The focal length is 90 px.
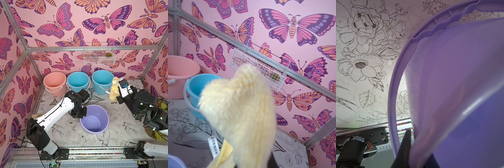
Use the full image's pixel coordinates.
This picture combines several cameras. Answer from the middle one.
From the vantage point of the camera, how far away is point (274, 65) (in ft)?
1.777

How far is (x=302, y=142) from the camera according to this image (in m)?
0.706

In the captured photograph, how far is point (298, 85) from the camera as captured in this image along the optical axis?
1.899 ft

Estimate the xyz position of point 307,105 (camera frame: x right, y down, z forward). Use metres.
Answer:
(0.363, 0.129, 0.604)

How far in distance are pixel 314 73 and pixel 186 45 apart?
0.898 metres

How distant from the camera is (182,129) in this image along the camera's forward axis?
19.24 inches

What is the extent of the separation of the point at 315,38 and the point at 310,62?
11.5cm

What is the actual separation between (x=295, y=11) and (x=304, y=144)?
32.54 inches

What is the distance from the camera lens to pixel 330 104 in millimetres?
554

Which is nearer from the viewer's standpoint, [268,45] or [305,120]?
[268,45]

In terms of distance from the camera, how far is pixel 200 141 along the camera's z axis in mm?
475

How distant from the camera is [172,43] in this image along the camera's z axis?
2.334 ft

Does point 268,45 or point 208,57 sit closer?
point 268,45

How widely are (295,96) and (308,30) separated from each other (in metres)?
0.358

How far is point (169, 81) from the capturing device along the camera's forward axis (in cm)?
49.5

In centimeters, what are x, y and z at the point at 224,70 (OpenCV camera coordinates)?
(-20.4, -9.4, 70.1)

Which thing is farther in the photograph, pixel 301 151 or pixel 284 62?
pixel 301 151
